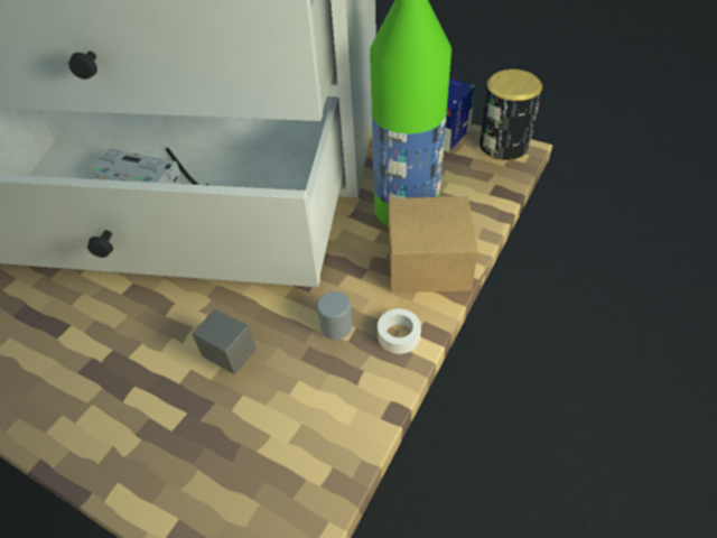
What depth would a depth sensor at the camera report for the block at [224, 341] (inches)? about 23.8 inches
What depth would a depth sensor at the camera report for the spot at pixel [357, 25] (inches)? about 27.7 inches
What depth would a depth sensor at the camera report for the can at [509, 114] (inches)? about 31.0 inches
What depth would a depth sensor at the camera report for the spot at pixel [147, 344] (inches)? about 26.2 inches
